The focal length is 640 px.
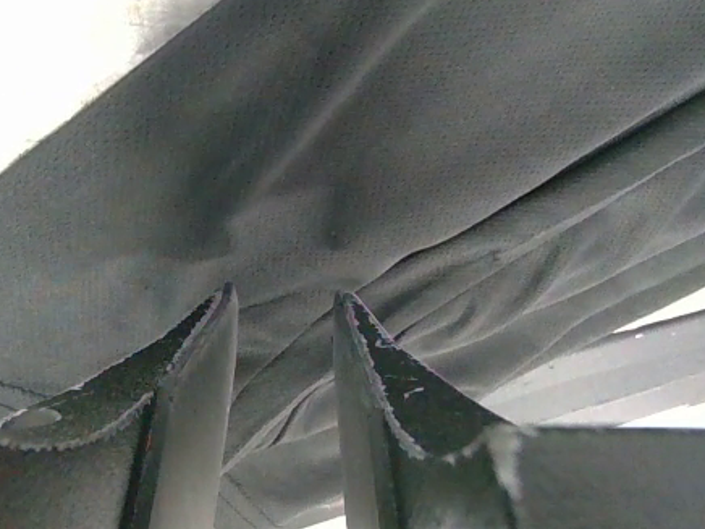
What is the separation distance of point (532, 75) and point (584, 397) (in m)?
0.241

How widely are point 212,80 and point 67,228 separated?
50 mm

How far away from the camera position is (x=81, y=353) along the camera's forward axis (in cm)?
17.3

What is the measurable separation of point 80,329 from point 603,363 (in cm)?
24.8

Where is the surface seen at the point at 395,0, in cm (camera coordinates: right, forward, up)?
(0.8, 12.2, 5.2)

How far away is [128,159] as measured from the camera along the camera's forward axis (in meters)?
0.128

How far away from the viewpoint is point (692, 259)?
0.790 feet

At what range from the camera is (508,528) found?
0.103 ft

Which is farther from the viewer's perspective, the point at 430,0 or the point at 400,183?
the point at 400,183

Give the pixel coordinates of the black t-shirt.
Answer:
[440,80]

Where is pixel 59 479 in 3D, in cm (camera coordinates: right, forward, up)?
(-2.1, 4.5, -1.6)

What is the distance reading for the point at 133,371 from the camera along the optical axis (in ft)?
0.304

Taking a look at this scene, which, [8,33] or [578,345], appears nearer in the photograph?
[8,33]

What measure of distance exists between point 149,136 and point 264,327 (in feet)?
0.276

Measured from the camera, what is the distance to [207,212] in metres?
0.147

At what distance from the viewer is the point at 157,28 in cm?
11.0

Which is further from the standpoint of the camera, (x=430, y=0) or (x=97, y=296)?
(x=97, y=296)

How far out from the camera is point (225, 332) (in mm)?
124
